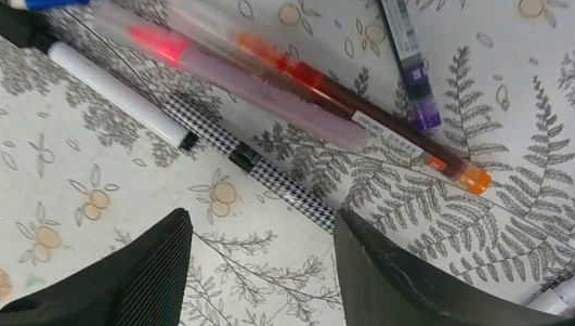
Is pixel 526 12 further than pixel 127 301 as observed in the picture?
Yes

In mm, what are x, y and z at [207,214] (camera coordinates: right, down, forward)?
(-36, 23, 210)

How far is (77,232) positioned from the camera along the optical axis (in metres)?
0.221

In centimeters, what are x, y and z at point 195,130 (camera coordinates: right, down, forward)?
(-3.9, -1.4, 19.7)

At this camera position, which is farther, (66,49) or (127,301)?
(66,49)

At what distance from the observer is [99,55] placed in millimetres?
197

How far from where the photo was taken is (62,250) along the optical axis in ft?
0.737

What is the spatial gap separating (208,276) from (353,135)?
0.095 m

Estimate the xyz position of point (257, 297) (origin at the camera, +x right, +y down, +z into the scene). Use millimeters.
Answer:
(-14, 62, 217)

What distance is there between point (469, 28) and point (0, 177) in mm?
218

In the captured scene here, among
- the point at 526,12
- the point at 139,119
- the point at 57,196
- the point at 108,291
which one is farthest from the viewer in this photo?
the point at 57,196

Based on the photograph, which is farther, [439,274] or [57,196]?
[57,196]

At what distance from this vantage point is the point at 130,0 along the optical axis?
0.190m

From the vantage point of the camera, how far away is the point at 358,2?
0.589ft

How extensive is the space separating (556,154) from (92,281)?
0.173 metres

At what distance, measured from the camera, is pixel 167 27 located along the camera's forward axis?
19.1 centimetres

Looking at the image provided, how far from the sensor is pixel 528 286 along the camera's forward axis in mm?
199

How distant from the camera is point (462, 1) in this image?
175 mm

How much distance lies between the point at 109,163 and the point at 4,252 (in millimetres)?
79

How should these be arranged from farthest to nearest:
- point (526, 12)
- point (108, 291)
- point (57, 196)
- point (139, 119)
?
1. point (57, 196)
2. point (139, 119)
3. point (526, 12)
4. point (108, 291)

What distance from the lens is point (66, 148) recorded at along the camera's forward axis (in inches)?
8.28
